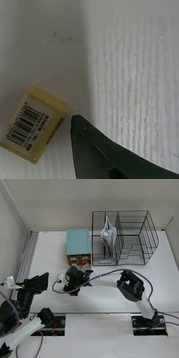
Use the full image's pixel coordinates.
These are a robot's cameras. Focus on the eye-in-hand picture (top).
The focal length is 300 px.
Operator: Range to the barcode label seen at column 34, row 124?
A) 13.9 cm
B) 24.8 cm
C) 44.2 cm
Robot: A)
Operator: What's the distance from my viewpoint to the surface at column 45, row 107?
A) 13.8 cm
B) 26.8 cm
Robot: A)
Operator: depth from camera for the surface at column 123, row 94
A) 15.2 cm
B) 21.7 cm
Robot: A)
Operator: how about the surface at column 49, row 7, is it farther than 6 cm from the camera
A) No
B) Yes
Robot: B)
